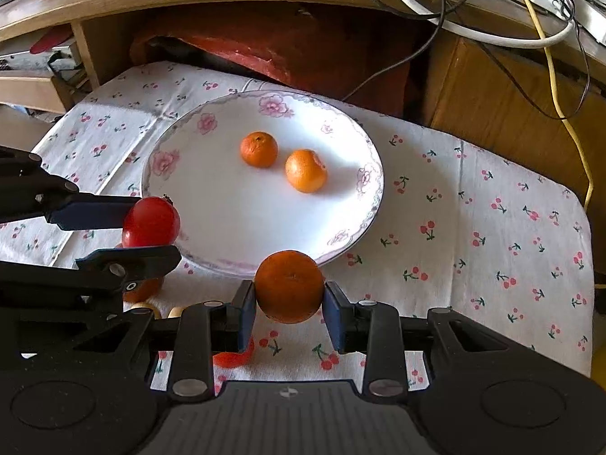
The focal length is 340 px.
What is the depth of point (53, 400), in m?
0.041
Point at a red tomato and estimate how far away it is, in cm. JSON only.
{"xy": [152, 222], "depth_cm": 15.9}
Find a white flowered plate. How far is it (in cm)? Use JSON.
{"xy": [239, 212], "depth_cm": 25.5}
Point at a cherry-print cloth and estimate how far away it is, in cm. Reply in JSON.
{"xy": [468, 231], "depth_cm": 24.7}
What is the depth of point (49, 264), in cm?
22.4
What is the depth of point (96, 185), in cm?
27.3
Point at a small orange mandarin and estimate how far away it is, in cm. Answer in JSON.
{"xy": [305, 169], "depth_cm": 24.9}
